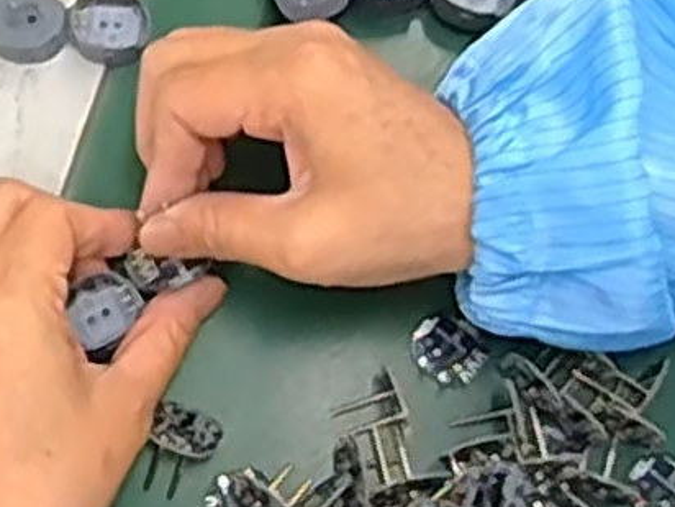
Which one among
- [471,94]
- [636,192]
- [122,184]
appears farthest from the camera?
[122,184]

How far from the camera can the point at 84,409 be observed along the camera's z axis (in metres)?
0.325

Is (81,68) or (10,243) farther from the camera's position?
(81,68)

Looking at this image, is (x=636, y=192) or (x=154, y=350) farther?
(x=154, y=350)

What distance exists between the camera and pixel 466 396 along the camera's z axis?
0.387 m

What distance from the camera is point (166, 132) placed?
34.4cm

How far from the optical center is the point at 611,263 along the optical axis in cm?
32.6

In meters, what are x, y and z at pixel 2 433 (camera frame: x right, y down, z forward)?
(-0.092, 0.050, 0.310)

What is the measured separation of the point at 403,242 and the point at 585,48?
76mm

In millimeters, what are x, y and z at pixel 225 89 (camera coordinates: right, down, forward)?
(-33, -48, 331)

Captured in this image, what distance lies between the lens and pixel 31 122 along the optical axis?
399 millimetres

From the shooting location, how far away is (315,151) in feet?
1.082

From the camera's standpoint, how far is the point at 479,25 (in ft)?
1.359

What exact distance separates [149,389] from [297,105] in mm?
99

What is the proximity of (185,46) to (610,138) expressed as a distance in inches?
5.16

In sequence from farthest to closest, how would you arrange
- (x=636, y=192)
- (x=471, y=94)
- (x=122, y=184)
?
1. (x=122, y=184)
2. (x=471, y=94)
3. (x=636, y=192)

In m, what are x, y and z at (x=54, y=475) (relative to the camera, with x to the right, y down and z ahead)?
(-0.078, 0.061, 0.314)

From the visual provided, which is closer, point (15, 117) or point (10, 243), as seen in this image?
point (10, 243)

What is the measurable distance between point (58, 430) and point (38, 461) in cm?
1.0

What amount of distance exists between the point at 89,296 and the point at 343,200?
98 millimetres

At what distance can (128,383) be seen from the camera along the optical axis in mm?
344

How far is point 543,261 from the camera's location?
1.088 feet

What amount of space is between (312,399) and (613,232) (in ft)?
0.398
